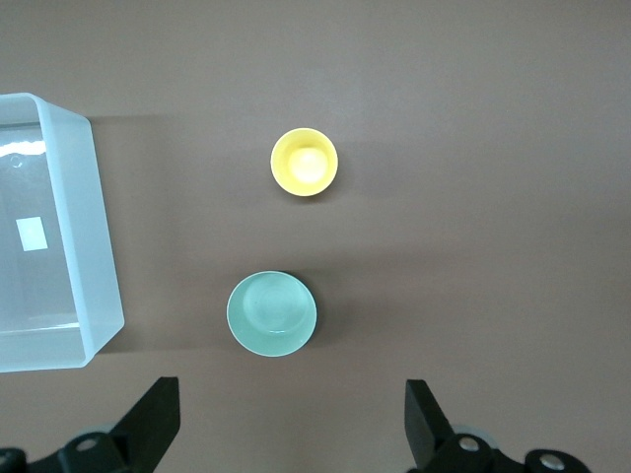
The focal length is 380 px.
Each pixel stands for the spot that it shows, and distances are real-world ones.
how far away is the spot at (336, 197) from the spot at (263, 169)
The segment joining the spot at (263, 169) and the spot at (336, 197) has a length of 10.6 centimetres.
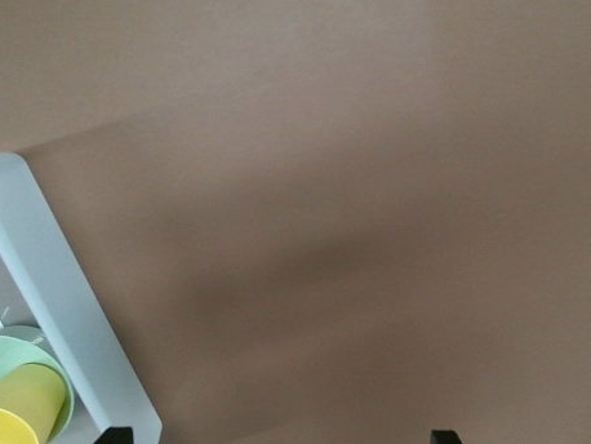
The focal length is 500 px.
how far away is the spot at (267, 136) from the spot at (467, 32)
The segment joining the spot at (467, 32) and the spot at (267, 136) has a length of 18.9 centimetres.
